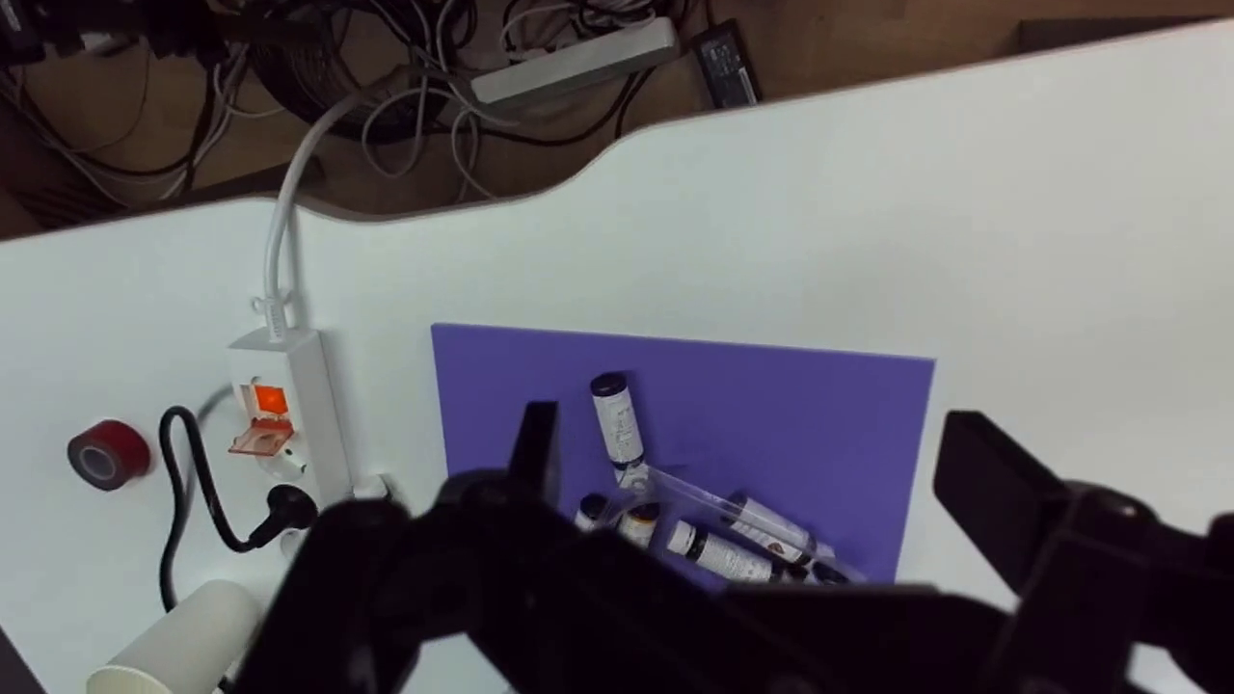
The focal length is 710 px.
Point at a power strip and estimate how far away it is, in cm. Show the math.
Pixel: (631, 49)
Opposite edges: (477, 99), (676, 35)
Size in pixels = √((676 - 477)² + (99 - 35)²) = 209 px
True size ≈ 31.9 cm
Depth = focal length × true size / size in pixels = 710 × 31.9 / 209 = 108.4 cm
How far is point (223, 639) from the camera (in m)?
0.568
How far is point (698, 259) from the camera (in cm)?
43.1
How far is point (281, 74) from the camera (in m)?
1.188
